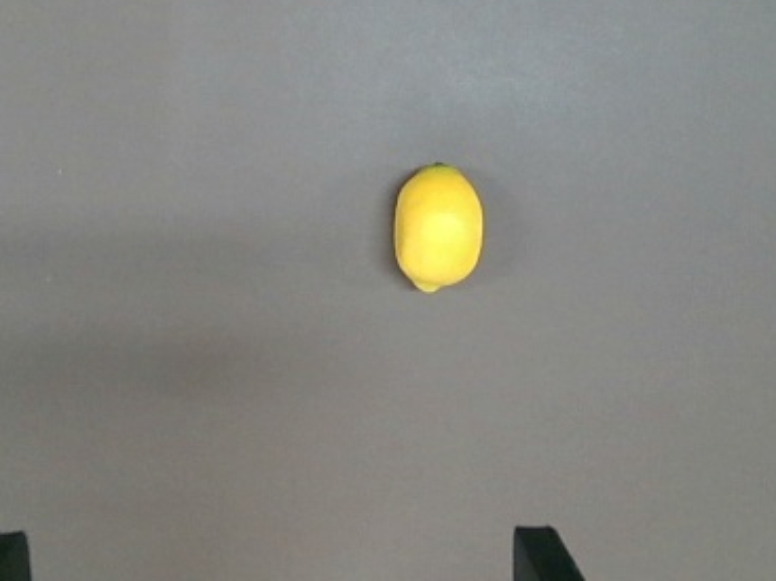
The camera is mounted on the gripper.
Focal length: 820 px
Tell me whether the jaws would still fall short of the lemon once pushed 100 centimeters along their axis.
no
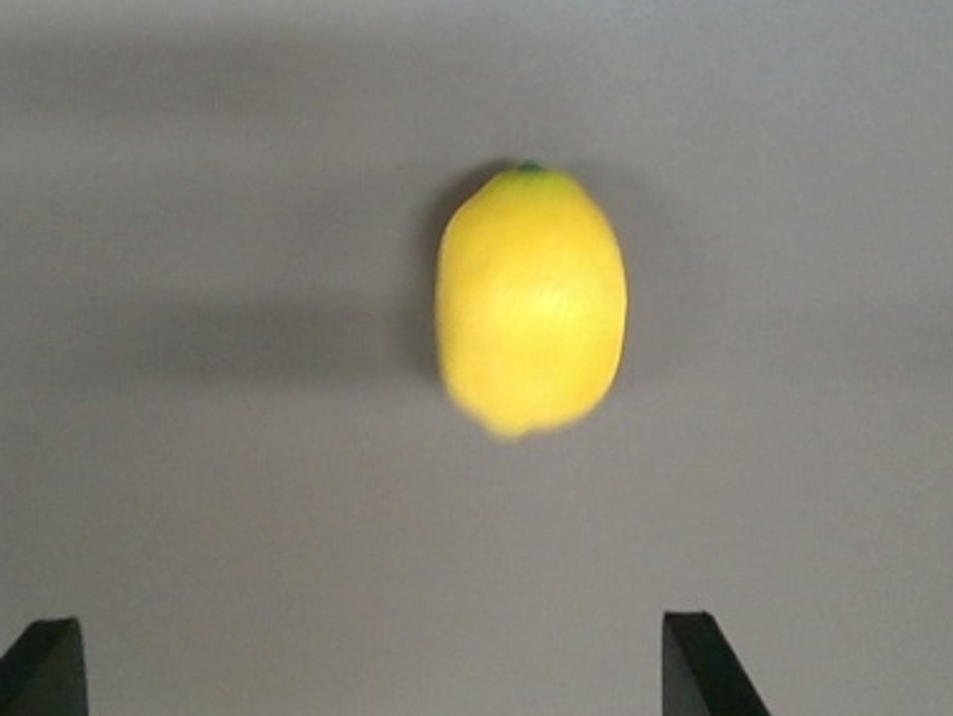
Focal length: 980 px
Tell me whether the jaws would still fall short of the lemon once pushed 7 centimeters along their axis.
yes
